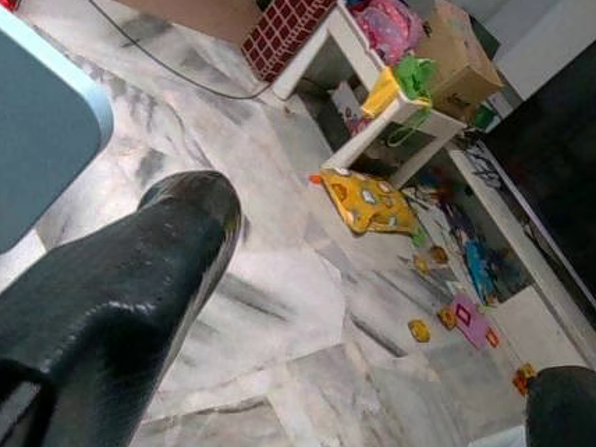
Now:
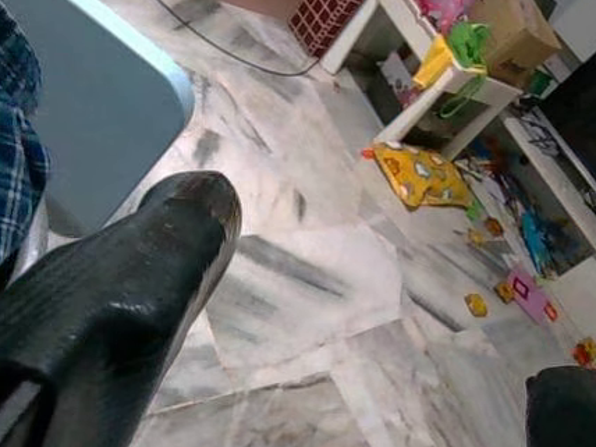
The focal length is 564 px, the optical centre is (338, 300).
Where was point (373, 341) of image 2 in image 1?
[314, 366]
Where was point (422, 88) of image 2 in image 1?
[370, 117]
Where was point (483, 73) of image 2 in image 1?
[429, 105]
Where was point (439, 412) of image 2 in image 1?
[379, 438]
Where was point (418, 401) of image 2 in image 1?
[358, 426]
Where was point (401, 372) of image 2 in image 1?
[342, 397]
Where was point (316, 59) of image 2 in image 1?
[267, 83]
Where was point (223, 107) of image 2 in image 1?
[169, 127]
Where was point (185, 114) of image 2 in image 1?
[104, 134]
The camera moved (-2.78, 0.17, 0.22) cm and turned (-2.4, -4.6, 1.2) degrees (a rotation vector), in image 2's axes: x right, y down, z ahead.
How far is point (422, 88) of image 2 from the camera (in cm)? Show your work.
In image 1: (370, 117)
Lens distortion: small
Without the rotation = (370, 117) rotated by (2.4, 4.6, -1.2) degrees = (412, 88)
Disparity in x = 412 - 422 = -10 px
Pixels from centre = 412 - 338 = 74 px
Depth = (focal length * move right - pixels from centre * move ahead) / disparity = (564 * (-2.78) - 74 * 0.22) / (-10) = (-1567.92 - 16.28) / (-10) = -1584.2 / (-10) = 158.4 cm
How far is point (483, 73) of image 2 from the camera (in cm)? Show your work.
In image 1: (429, 105)
Lens distortion: small
Without the rotation = (429, 105) rotated by (2.4, 4.6, -1.2) degrees = (473, 72)
Disparity in x = 473 - 483 = -10 px
Pixels from centre = 473 - 338 = 135 px
Depth = (focal length * move right - pixels from centre * move ahead) / disparity = (564 * (-2.78) - 135 * 0.22) / (-10) = (-1567.92 - 29.7) / (-10) = -1597.62 / (-10) = 159.8 cm
